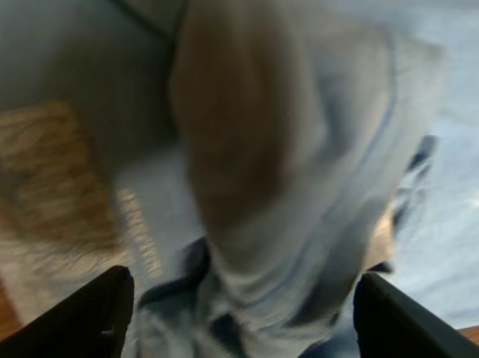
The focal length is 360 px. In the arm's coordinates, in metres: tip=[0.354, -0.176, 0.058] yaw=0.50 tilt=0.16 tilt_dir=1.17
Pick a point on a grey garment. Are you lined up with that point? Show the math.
Grey garment: at (36, 61)
Spot straight below the gripper: (242, 277)
Error right in the image ≈ -0.052 m
Error up in the image ≈ 0.055 m
Image right, in the arm's axes = (cos(yaw), sin(yaw)) = (cos(0.50), sin(0.50)) = (0.878, 0.479)
Image up, in the arm's axes = (-sin(yaw), cos(yaw)) = (-0.479, 0.878)
Move = error right * image right + error up * image up = -0.052 * (0.878, 0.479) + 0.055 * (-0.479, 0.878) = (-0.072, 0.023) m
Target = tip + move = (0.354, -0.176) + (-0.072, 0.023) = (0.282, -0.153) m
Length of the move = sqrt((-0.072)^2 + 0.023^2) = 0.076 m
Lined up (within 0.02 m)? 0.076 >= 0.02, so no
